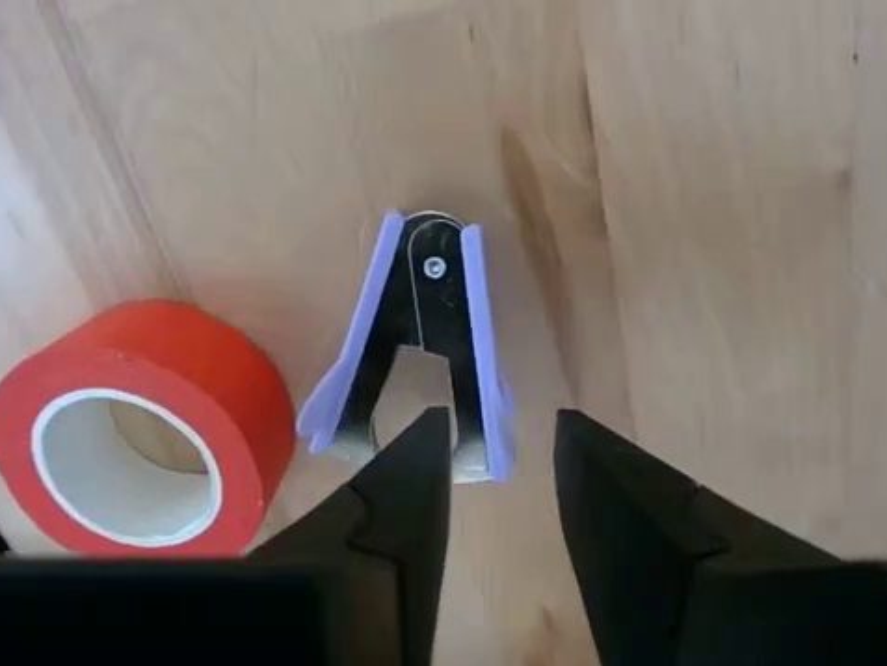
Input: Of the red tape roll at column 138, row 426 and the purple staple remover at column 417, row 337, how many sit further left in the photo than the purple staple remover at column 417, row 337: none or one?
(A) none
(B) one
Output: (B)
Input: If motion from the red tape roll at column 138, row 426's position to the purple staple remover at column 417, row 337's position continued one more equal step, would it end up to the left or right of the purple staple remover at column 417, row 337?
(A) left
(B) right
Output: (B)
